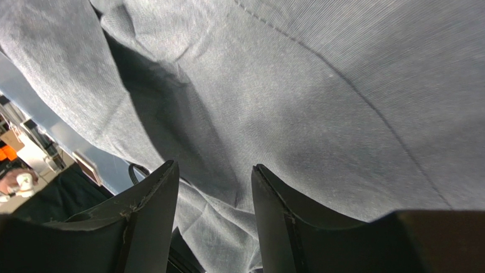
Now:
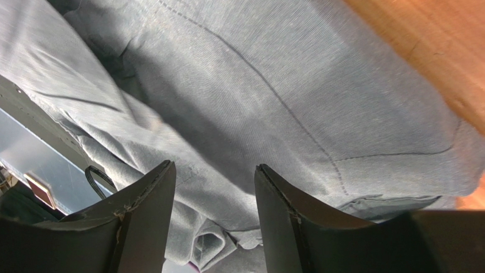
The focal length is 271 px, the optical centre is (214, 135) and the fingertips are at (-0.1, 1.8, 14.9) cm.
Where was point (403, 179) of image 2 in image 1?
out of view
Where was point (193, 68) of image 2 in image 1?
[269, 92]
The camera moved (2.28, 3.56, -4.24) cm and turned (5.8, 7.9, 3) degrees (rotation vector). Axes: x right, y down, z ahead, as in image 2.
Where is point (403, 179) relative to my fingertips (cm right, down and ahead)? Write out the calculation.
Match in image 1: out of view, so can't triangulate
Estimated depth: about 13.5 cm
Right of the camera = (x - centre x) * depth / focal length = (403 - 214) * 13.5 / 271 = 9.4 cm
Down from the camera = (y - centre y) * depth / focal length = (179 - 135) * 13.5 / 271 = 2.2 cm
From the fingertips = (right, down, depth) - fingertips = (9.4, 2.2, 13.5) - (-0.1, 1.8, 14.9) = (9.5, 0.4, -1.4) cm
Between the fingers? no
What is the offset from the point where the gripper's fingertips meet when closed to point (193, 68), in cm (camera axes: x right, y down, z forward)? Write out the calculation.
Match in image 1: (269, 92)
Lens distortion: small
Corrected for the turn = (269, 92) rotated by (-5.8, -7.9, -3) degrees = (229, 119)
Shift in y = 119 - 68 = 51 px
Pixels from centre = 119 - 135 = -16 px
Depth = (focal length * move down - pixels from centre * move ahead) / shift = (271 * 3.56 - (-16) * (-4.24)) / 51 = (964.76 - 67.84) / 51 = 896.92 / 51 = 17.6 cm
Right of the camera = (x - centre x) * depth / focal length = (193 - 214) * 17.6 / 271 = -1.4 cm
Down from the camera = (y - centre y) * depth / focal length = (68 - 135) * 17.6 / 271 = -4.4 cm
From the fingertips = (right, down, depth) - fingertips = (-1.4, -4.4, 17.6) - (-0.1, 1.8, 14.9) = (-1.3, -6.2, 2.7) cm
Between the fingers? no
